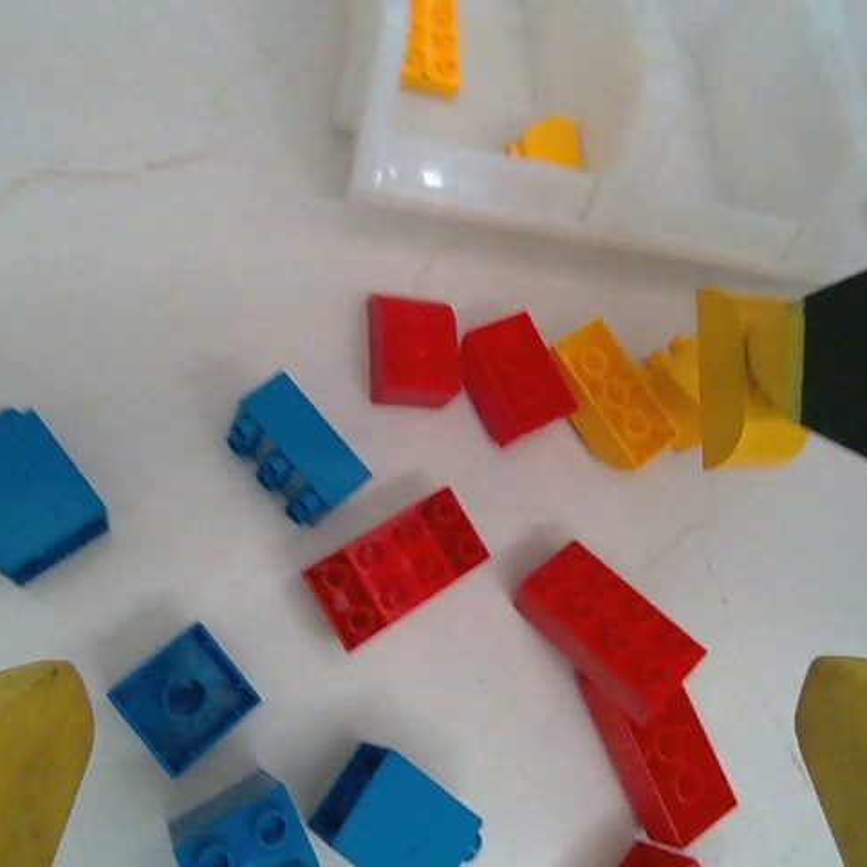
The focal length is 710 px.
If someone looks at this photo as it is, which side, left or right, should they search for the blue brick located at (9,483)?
left
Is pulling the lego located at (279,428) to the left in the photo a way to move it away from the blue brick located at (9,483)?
no
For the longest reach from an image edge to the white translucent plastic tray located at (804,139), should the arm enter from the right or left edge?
left
